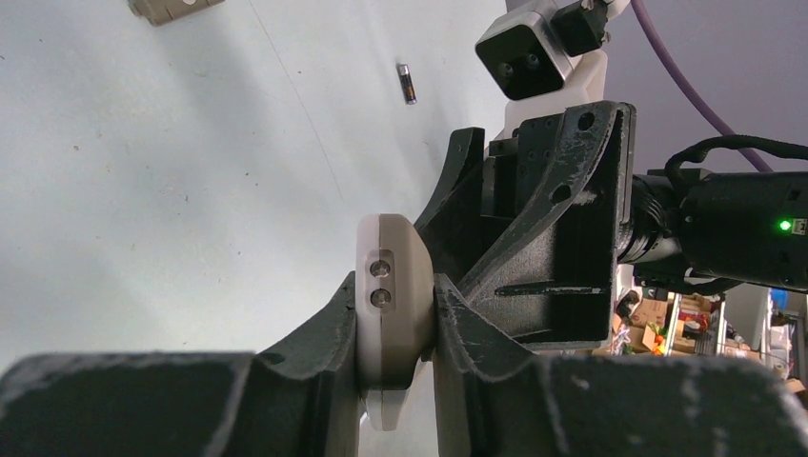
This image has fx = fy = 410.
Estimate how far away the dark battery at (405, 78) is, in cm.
43.0
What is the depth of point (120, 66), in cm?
24.1
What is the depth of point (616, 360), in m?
0.036
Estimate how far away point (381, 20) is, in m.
0.410
